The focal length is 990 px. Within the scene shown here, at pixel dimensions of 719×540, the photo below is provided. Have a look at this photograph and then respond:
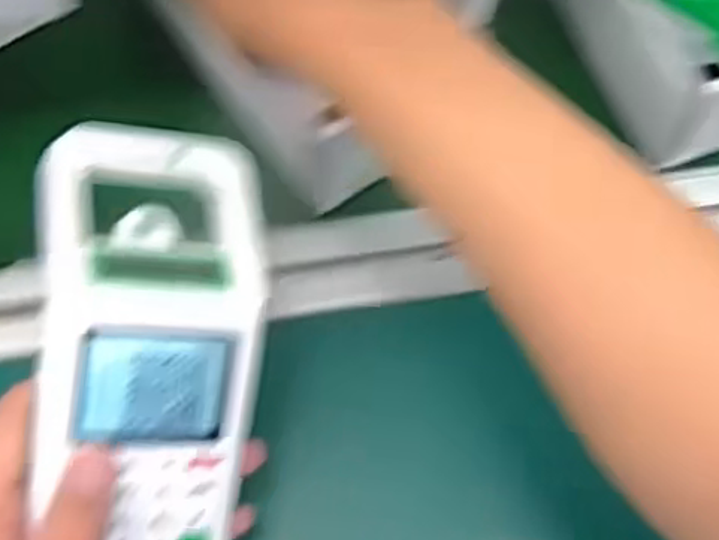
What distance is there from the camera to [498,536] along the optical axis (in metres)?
0.520

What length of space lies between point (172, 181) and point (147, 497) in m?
0.117

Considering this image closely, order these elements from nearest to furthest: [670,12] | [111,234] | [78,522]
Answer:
[78,522], [111,234], [670,12]

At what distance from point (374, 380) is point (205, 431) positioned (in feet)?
0.584

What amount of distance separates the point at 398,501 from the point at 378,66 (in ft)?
0.856

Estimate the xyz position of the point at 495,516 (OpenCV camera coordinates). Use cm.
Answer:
(7.1, 12.9, 52.1)

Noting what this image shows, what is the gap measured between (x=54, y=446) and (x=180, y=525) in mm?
57

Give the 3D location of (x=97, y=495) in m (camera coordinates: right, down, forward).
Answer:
(-0.087, 0.075, 0.329)

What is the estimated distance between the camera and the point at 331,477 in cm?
51.7

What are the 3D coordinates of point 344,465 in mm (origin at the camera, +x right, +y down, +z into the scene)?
(-8, 103, 520)

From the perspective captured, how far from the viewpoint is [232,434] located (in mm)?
364

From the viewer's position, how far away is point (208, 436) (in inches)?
14.18

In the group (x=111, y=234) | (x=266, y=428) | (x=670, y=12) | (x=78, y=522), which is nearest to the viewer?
(x=78, y=522)

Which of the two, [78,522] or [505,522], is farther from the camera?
[505,522]

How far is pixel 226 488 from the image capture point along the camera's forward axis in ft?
1.207

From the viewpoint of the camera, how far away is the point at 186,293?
1.145ft

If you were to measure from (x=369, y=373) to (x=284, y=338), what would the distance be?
0.049m

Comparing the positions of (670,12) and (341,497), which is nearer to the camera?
(670,12)

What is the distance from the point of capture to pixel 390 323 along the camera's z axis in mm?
526

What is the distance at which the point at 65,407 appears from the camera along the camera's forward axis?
0.335 meters

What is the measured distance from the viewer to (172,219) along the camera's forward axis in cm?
38.4

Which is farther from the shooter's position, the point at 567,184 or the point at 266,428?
the point at 266,428

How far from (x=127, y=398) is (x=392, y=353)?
0.679 feet
